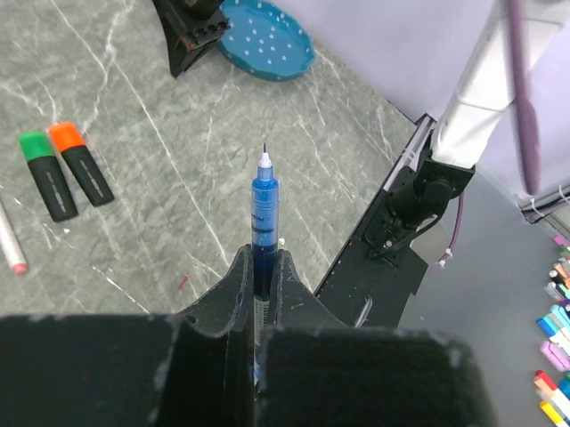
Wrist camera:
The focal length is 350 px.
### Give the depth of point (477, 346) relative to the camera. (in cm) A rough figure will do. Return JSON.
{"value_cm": 51}

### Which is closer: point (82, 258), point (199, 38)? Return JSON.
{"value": "point (82, 258)"}

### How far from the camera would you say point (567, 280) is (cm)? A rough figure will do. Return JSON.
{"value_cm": 65}

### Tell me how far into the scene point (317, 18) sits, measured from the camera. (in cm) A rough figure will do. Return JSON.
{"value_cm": 73}

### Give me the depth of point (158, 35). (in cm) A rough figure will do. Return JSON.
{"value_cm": 53}

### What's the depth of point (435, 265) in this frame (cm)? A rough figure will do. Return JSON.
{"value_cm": 54}

